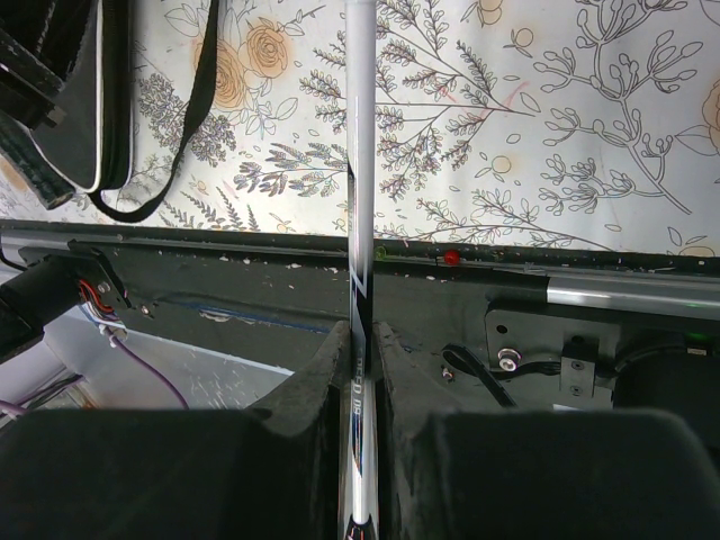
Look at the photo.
### What's the z-distance of pixel (498, 133) from the camera? Tell me briefly.
I'd say 0.202 m.

### From this vantage point, how far off is pixel (164, 516)? Tell me briefly.
I'd say 0.029 m.

### how far away is the racket seen at (360, 156) from the camera in this shot
Tell me briefly.
About 0.111 m.

